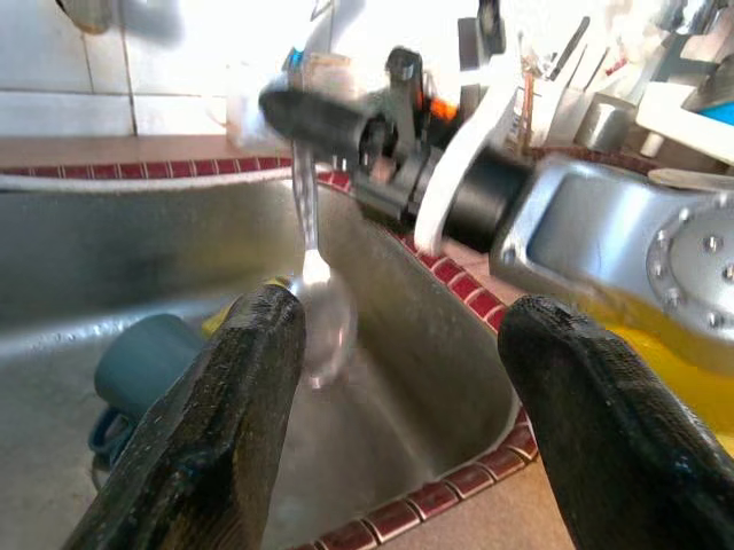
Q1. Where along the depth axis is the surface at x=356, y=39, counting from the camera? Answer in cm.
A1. 48.4 cm.

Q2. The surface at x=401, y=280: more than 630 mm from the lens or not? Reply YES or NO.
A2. NO.

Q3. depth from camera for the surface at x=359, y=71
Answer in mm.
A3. 395 mm.

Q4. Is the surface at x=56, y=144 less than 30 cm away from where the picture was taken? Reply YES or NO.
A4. NO.

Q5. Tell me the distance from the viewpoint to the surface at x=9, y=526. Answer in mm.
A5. 290 mm.

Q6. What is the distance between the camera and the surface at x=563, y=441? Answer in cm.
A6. 7.7 cm.

